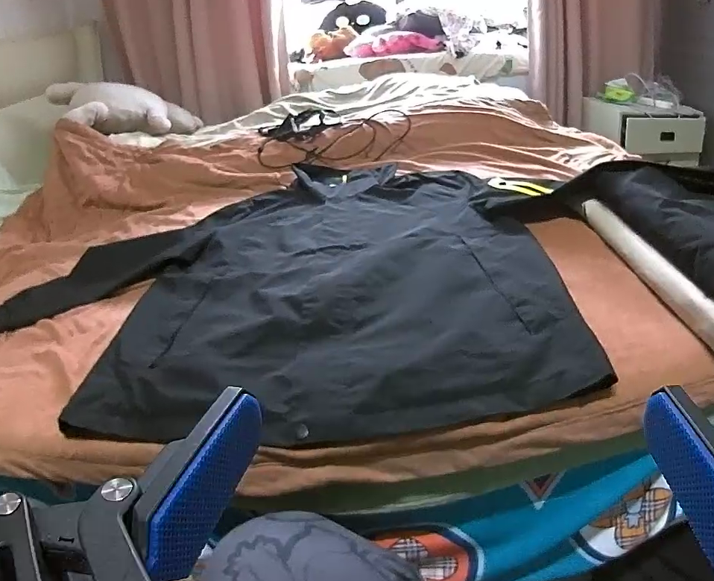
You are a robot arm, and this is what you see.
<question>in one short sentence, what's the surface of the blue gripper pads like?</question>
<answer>The blue pads have a fine dotted or grid-like texture.</answer>
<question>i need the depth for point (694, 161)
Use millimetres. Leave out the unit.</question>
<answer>1467</answer>
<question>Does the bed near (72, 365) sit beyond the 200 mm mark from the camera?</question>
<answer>yes</answer>
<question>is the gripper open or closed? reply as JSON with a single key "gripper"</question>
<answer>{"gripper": "open"}</answer>
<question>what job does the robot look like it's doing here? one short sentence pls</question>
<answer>It looks set up to fold or handle the garment spread out on the bed.</answer>
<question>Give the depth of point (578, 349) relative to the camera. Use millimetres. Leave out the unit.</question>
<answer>397</answer>
